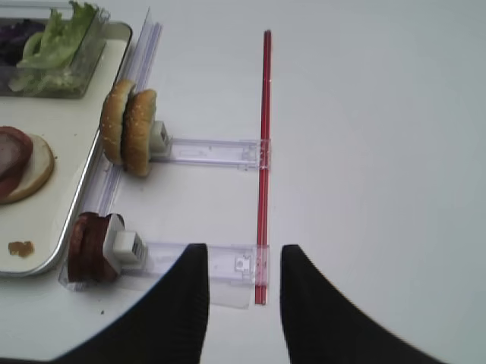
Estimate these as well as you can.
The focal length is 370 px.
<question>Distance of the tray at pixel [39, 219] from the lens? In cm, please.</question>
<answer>Measured from the camera, the tray at pixel [39, 219] is 37.7 cm away.</answer>
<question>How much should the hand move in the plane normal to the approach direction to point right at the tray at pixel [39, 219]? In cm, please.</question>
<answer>Aligning the claw with the tray at pixel [39, 219] in the gripper frame takes 20.5 cm to the left and 11.7 cm down.</answer>
